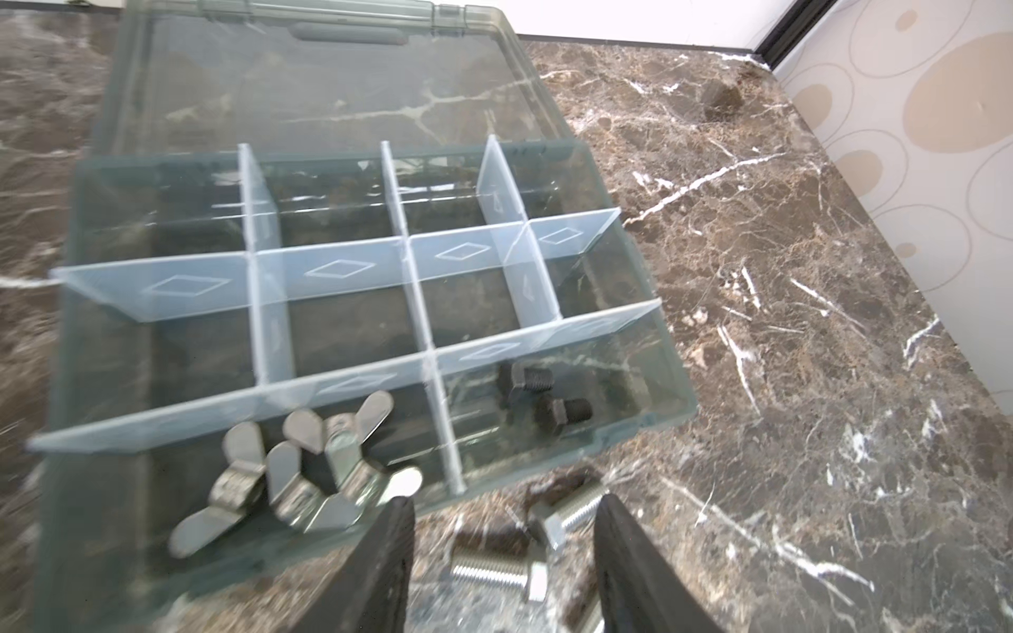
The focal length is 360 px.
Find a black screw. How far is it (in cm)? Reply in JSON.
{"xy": [557, 412], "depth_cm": 21.2}
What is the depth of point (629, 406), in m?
0.253
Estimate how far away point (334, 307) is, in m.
0.224
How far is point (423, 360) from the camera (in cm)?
17.4
